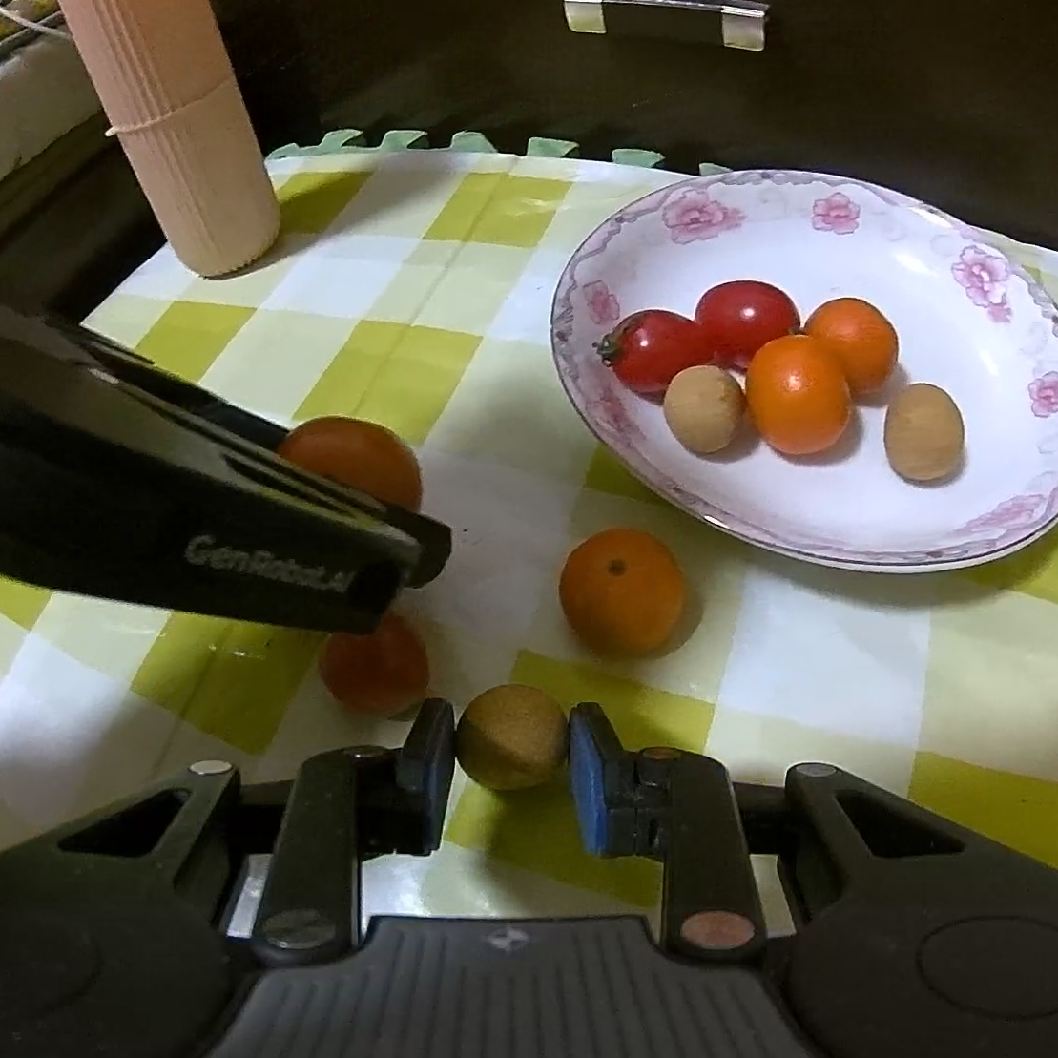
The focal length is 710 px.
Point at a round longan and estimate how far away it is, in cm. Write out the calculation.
Pixel: (510, 736)
Edge pixels: (512, 684), (512, 791)
Apparent span = 791 - 684 = 107 px
True span ≈ 2.2 cm
Depth = focal length * true span / apparent span = 710 * 2.2 / 107 = 14.6 cm
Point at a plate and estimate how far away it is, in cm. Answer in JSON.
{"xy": [1005, 503], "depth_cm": 16.9}
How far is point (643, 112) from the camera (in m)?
0.298
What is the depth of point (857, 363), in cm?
19.2
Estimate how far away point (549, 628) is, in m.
0.197
